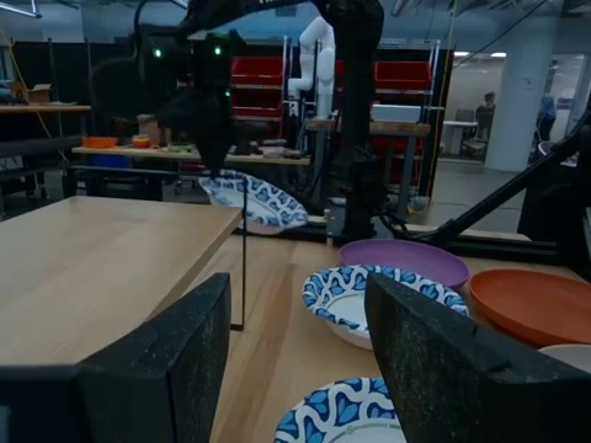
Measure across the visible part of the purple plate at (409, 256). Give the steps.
Actual size ≈ 19.8 cm
Opposite edges: (345, 245), (470, 273)
Size in pixels = √((470 - 345)² + (273 - 245)²) = 128 px
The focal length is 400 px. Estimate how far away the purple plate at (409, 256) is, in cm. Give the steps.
Depth = focal length · actual size / size in pixels = 400 · 19.8 / 128 = 61.9 cm
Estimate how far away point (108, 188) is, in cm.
352.5
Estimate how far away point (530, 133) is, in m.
4.32
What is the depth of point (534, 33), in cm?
413.9
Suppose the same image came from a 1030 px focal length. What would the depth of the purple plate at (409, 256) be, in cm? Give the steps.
Depth = focal length · actual size / size in pixels = 1030 · 19.8 / 128 = 159.3 cm
